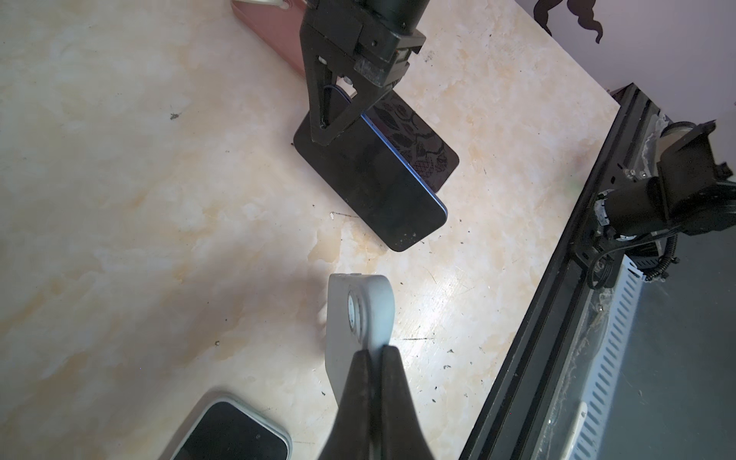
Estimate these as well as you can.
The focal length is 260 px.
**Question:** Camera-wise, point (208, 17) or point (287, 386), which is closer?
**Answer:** point (287, 386)

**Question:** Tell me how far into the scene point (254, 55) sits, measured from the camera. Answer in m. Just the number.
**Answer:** 0.297

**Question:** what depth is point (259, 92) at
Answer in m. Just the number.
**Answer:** 0.285

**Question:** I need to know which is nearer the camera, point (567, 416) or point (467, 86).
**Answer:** point (567, 416)

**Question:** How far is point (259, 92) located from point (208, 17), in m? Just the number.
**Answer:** 0.105

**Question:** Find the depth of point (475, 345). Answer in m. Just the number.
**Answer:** 0.274

